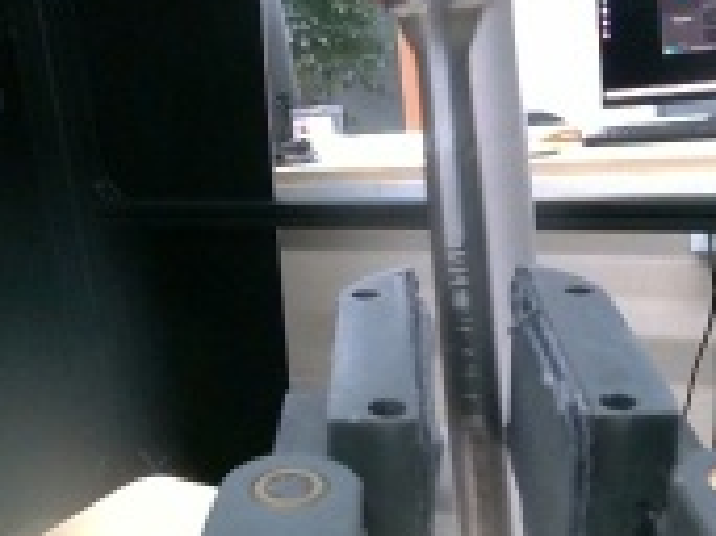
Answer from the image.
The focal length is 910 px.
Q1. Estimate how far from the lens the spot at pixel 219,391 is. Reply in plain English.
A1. In this image, the depth of the spot at pixel 219,391 is roughly 147.8 cm.

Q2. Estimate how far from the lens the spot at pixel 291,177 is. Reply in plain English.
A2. In this image, the depth of the spot at pixel 291,177 is roughly 160.7 cm.

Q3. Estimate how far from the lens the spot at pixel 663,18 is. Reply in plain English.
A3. In this image, the depth of the spot at pixel 663,18 is roughly 162.9 cm.

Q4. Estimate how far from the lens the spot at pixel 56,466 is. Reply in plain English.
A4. In this image, the depth of the spot at pixel 56,466 is roughly 158.3 cm.

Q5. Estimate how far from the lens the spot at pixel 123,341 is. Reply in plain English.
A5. In this image, the depth of the spot at pixel 123,341 is roughly 152.6 cm.

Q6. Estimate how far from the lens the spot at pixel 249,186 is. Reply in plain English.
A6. In this image, the depth of the spot at pixel 249,186 is roughly 136.6 cm.

